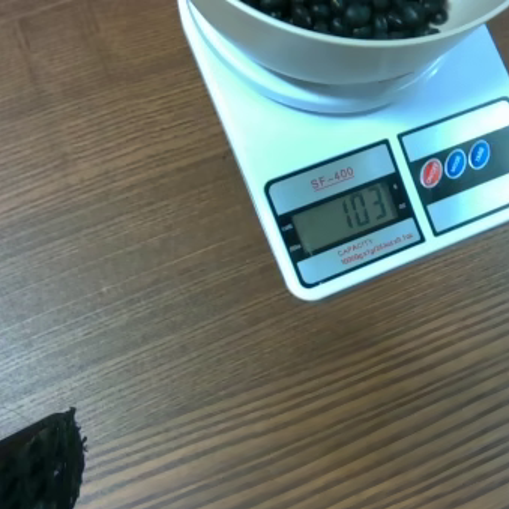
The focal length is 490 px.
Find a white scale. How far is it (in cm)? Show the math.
Position in the image: (389, 165)
Opposite edges: (235, 155), (496, 51)
Apparent span = √((496 − 235)² + (155 − 51)²) = 281 px
Actual span ≈ 15.0 cm
Depth = focal length × actual span ÷ apparent span = 490 × 15.0 ÷ 281 = 26.2 cm
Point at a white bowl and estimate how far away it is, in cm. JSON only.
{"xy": [313, 57], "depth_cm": 17.6}
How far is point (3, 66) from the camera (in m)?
0.246
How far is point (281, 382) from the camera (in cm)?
24.7
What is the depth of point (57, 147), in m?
0.245
